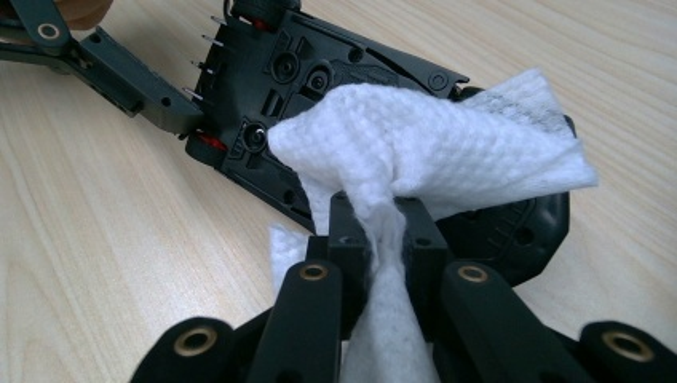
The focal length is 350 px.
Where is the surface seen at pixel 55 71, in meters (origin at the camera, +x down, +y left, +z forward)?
(-0.077, 0.181, 0.220)

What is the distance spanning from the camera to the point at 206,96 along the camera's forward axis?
13.3 cm

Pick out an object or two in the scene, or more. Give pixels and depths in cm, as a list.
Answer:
- bunched white wipe (431, 144): 8.0 cm

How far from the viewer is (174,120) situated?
0.401 ft

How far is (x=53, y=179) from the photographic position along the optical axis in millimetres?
172

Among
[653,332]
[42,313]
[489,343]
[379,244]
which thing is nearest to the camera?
[489,343]

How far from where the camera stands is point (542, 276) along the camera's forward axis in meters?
0.124

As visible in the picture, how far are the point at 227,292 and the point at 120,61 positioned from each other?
8.9 cm

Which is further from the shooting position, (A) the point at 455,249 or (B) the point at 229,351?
(A) the point at 455,249

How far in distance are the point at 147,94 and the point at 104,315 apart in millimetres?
87

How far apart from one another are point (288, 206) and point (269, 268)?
0.113ft

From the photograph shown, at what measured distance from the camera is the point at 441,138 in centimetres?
8.0

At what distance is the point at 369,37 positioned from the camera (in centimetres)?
20.4

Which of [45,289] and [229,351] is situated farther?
[45,289]

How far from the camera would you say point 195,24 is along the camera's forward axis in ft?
0.756

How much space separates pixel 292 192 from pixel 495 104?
0.066 m

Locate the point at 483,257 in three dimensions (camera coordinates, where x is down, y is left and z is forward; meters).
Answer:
(0.018, -0.040, 0.094)

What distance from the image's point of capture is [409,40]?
199mm
